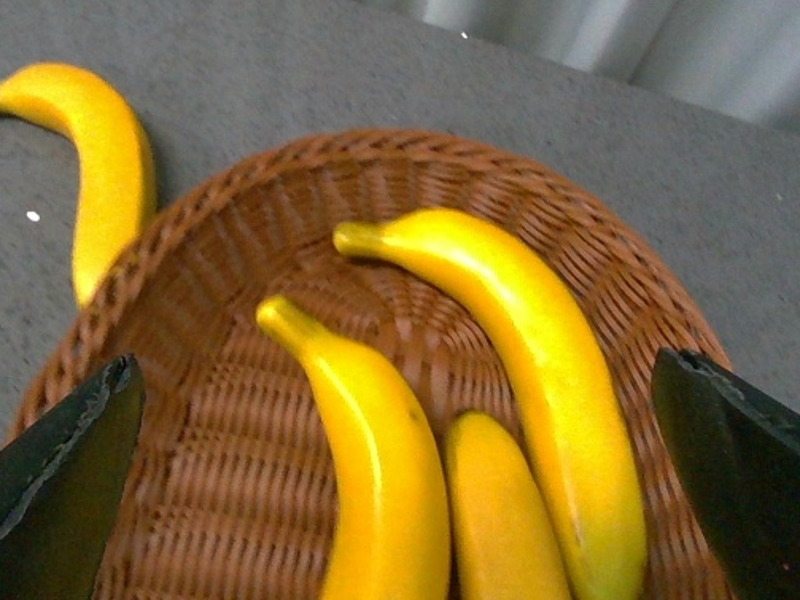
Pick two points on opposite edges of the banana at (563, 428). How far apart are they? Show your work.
Real span ≈ 16.5 cm
Edges: (414, 212), (647, 550)
Apparent span = √((647 − 414)² + (550 − 212)²) = 411 px
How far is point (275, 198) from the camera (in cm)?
29.9
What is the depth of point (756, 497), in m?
0.080
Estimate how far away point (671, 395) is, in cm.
9.6
